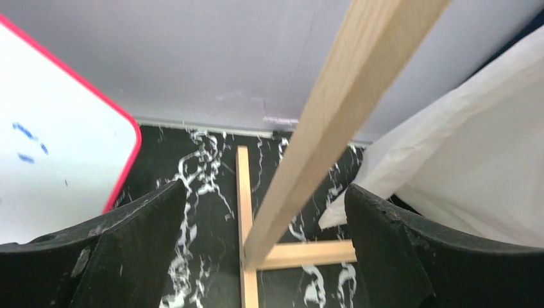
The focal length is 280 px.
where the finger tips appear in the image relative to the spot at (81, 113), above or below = below
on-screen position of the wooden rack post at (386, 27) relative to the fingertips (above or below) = above
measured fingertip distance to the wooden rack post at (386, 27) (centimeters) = 9.9
